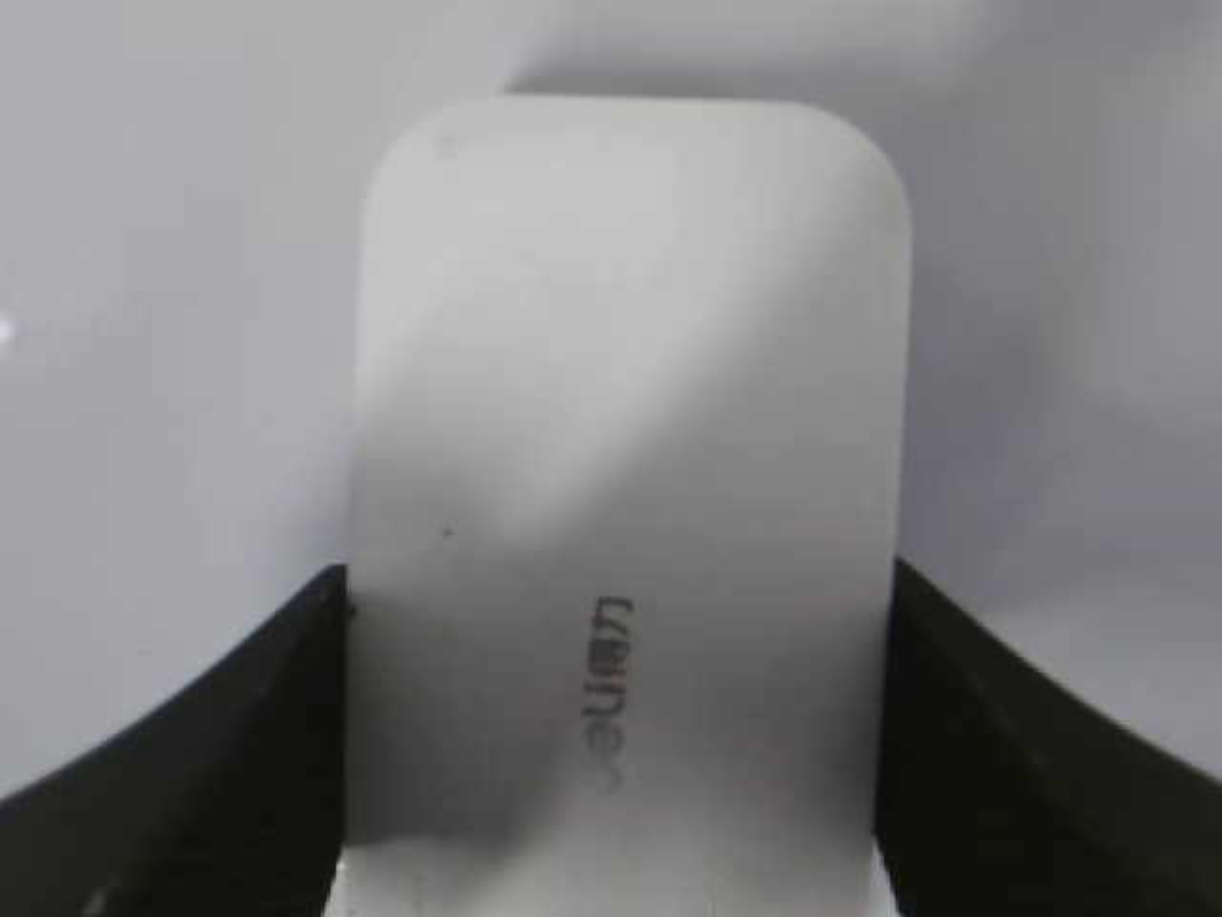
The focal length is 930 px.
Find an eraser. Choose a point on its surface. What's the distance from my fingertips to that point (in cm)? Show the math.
Where the fingertips would meet: at (606, 620), depth ≈ 12.1 cm
Eraser: at (621, 440), depth ≈ 10.6 cm
Ahead = object depth − fingertip depth = 10.6 − 12.1 = -1.5 cm
Right of the fingertips ≈ 0.2 cm
Down from the fingertips ≈ -2.4 cm
Distance = √(ahead² + right² + down²) = √((-1.5)² + 0.2² + (-2.4)²) = 2.8 cm
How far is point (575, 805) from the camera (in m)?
0.108
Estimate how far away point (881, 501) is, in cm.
10.5
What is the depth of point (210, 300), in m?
0.142
